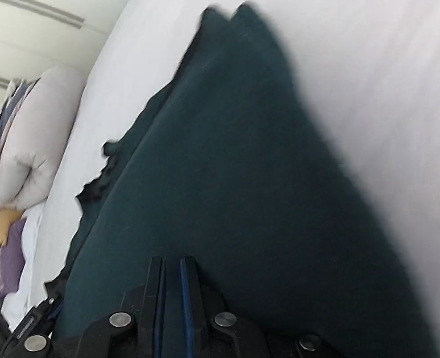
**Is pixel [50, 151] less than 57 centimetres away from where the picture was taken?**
no

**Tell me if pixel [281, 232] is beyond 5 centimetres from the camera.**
yes

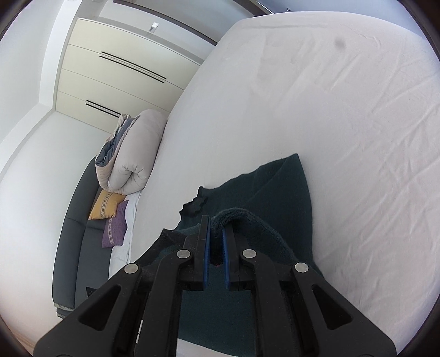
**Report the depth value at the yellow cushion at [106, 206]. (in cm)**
roughly 137.2 centimetres

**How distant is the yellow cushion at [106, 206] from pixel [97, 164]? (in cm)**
roughly 46.8 centimetres

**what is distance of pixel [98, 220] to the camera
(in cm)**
roughly 144.4 centimetres

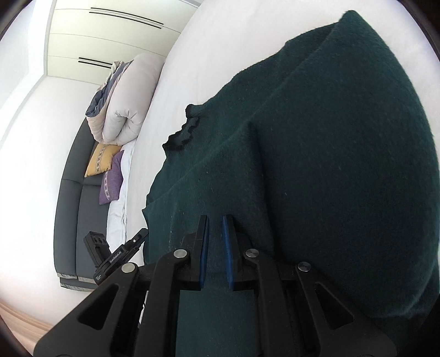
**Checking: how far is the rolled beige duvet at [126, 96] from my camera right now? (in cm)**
roughly 90.9 centimetres

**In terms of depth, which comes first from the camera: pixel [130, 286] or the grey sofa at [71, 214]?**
pixel [130, 286]

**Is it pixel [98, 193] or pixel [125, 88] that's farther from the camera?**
pixel [98, 193]

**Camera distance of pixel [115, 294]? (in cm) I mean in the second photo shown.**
roughly 5.2 centimetres

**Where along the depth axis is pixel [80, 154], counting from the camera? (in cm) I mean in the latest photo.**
roughly 142.6 centimetres

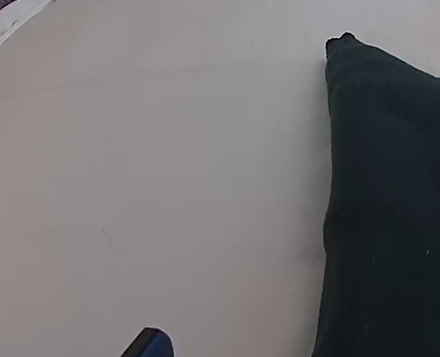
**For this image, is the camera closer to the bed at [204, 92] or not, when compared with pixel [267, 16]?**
yes

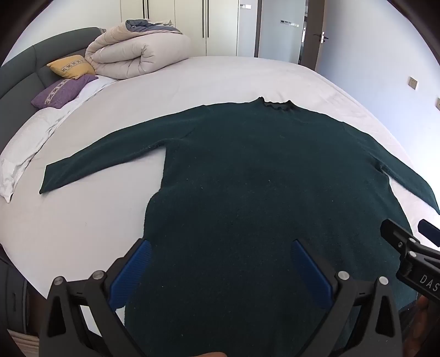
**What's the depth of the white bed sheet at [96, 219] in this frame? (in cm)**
roughly 17.3 centimetres

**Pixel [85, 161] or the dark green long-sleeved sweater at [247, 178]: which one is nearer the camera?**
the dark green long-sleeved sweater at [247, 178]

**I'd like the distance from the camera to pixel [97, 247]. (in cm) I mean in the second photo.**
roughly 132.0 centimetres

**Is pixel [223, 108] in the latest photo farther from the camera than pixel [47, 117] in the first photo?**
no

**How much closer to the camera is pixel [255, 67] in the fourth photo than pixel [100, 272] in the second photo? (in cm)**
84.3 centimetres

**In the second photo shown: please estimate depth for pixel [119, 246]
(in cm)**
roughly 116.2 centimetres

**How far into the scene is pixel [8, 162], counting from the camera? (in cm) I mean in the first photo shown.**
roughly 85.6 centimetres

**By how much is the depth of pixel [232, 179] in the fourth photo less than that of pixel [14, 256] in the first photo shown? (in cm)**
70.2 centimetres

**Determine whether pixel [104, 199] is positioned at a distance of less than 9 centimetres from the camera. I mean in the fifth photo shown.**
no

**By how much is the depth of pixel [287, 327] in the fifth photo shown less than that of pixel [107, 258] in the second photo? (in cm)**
119.4 centimetres

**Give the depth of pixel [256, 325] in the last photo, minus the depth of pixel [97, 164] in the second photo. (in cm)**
-99.9 centimetres

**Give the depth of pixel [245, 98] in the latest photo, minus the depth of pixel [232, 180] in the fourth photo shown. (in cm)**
12.6 centimetres

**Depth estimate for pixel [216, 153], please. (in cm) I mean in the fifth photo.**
roughly 22.8 centimetres

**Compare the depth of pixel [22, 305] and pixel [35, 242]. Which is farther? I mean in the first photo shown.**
pixel [35, 242]

